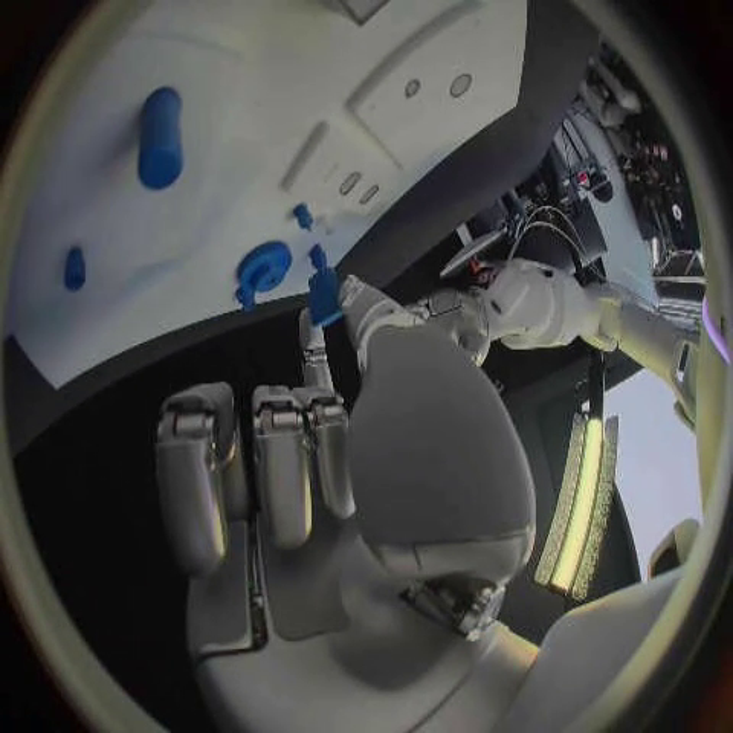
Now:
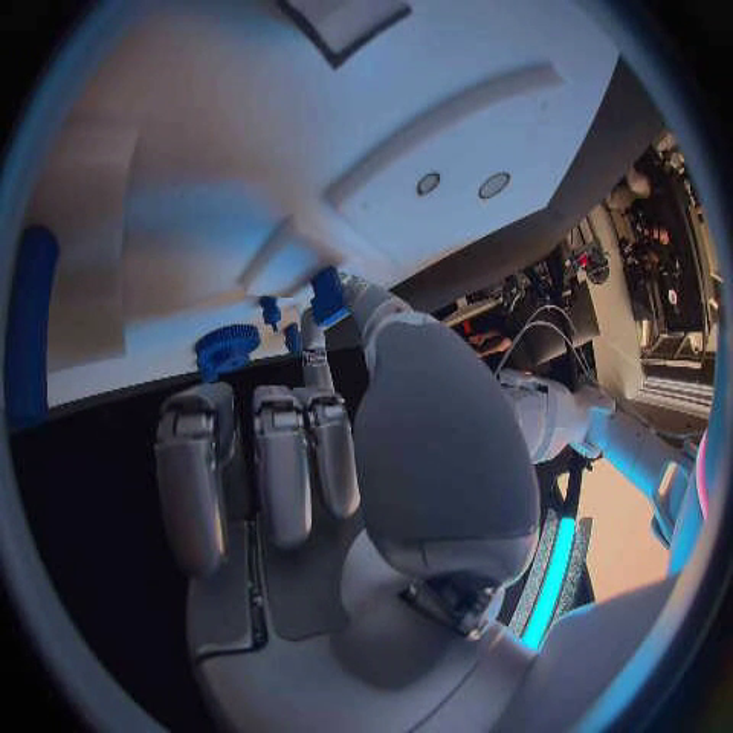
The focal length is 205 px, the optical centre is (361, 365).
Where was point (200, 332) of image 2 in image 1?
[241, 254]
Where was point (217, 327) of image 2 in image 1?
[256, 245]
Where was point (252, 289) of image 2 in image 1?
[293, 189]
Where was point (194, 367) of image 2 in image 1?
[232, 305]
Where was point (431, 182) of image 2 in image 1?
[414, 87]
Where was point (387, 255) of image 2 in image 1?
[391, 158]
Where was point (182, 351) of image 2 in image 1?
[225, 278]
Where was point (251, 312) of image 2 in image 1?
[286, 224]
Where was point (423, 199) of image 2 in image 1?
[411, 100]
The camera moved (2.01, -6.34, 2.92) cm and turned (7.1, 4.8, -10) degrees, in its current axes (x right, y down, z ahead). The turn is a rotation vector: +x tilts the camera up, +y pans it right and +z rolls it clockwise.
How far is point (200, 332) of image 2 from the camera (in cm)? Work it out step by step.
In image 1: (241, 254)
Lens distortion: too large to triangulate
Depth ~ 13.2 cm
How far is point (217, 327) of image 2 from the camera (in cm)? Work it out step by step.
In image 1: (256, 245)
Lens distortion: too large to triangulate
Depth ~ 14.2 cm
